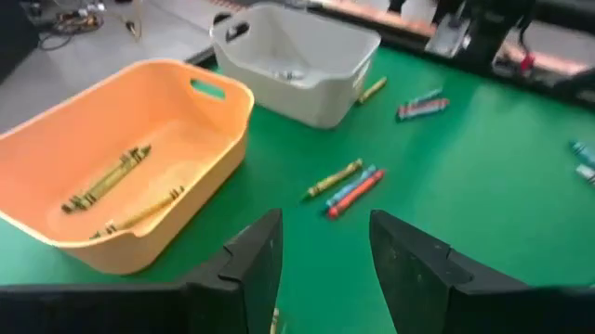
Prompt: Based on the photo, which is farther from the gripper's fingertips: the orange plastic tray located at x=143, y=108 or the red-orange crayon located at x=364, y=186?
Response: The orange plastic tray.

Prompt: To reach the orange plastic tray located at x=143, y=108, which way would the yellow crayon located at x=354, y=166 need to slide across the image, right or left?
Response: Left.

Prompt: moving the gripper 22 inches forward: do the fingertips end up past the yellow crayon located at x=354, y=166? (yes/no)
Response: Yes.

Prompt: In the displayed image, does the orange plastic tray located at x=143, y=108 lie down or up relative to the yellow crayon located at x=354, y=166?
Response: Up.

